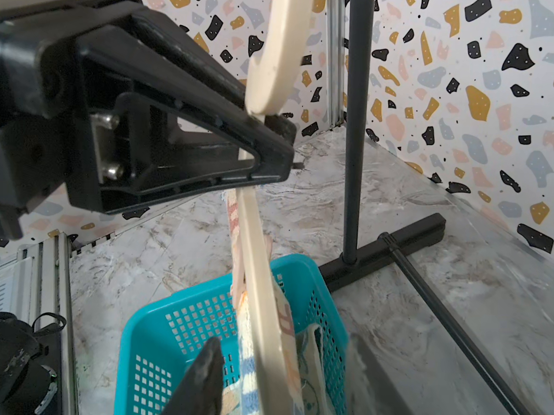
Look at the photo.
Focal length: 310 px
To reach the basket at (168, 329), the hand has to go left.
Along the gripper's pointing direction, the basket at (168, 329) lies ahead of the fingertips by two hundred thirty-two millimetres.
